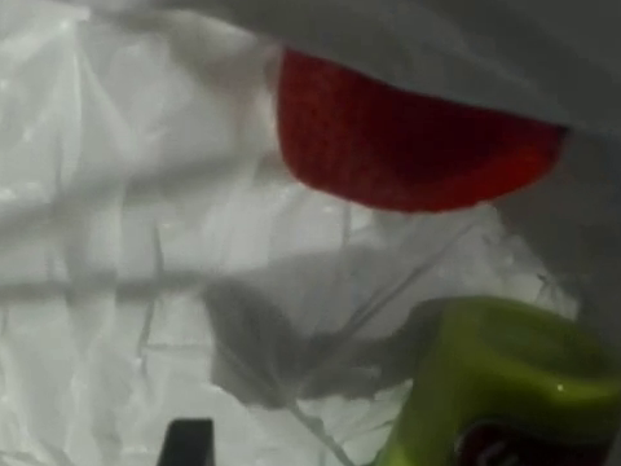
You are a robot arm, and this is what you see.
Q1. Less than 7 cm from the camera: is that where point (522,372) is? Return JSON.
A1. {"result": false}

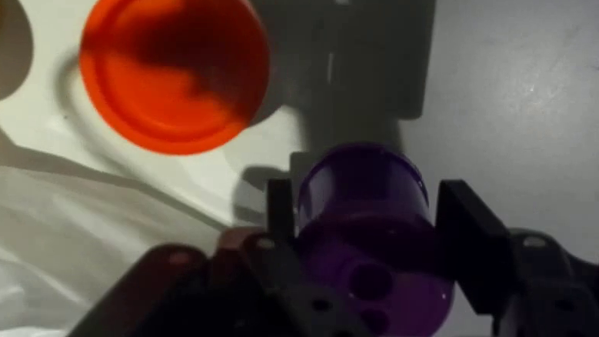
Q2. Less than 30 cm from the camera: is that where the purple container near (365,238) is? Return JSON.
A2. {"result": true}

